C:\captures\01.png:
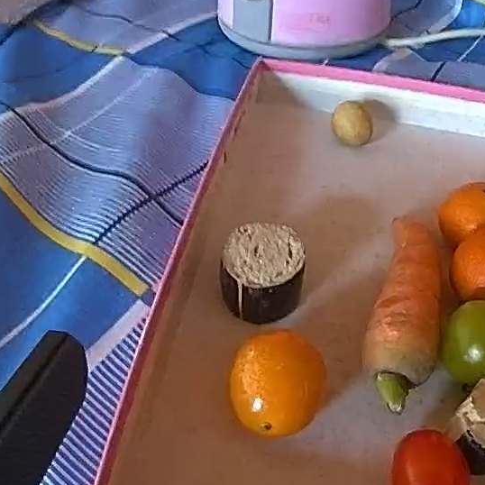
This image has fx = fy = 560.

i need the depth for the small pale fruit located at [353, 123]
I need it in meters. 0.310
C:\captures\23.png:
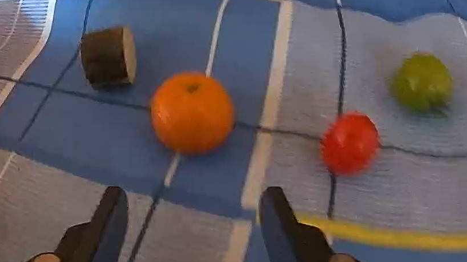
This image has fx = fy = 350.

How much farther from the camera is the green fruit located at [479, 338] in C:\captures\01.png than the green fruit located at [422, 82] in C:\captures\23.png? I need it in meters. 0.037
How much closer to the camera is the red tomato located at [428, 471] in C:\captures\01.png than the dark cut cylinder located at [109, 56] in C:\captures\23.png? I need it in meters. 0.033
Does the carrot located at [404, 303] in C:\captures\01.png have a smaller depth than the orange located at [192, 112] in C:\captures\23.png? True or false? false
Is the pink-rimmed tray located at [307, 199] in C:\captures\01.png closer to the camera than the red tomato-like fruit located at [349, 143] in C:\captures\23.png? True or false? false
